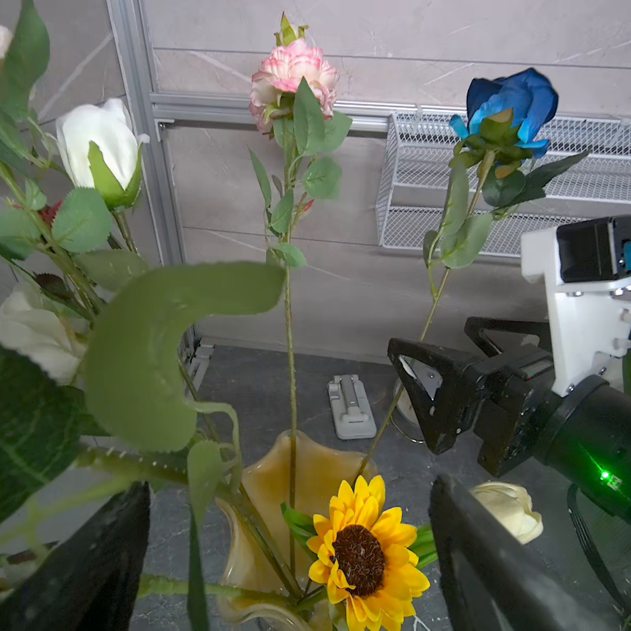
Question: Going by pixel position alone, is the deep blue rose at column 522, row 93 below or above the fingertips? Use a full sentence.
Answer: In the camera image, the deep blue rose at column 522, row 93 is above the fingertips.

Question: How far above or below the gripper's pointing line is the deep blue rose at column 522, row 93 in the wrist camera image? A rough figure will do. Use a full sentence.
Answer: The up/down offset of the deep blue rose at column 522, row 93 from the tool axis, in the tool frame, is 10 cm up.

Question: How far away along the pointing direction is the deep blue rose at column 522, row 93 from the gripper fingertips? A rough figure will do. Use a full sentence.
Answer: In the pointing direction, the distance still to close between the jaws and the deep blue rose at column 522, row 93 is 21 cm.

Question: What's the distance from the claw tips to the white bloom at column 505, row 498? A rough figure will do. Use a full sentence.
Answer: Right now, the white bloom at column 505, row 498 is 16 cm from the gripper tips.

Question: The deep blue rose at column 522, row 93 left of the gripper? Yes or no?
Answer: No.

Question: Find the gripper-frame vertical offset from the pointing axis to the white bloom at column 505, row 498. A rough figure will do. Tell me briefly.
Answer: Move the gripper 9 cm down.

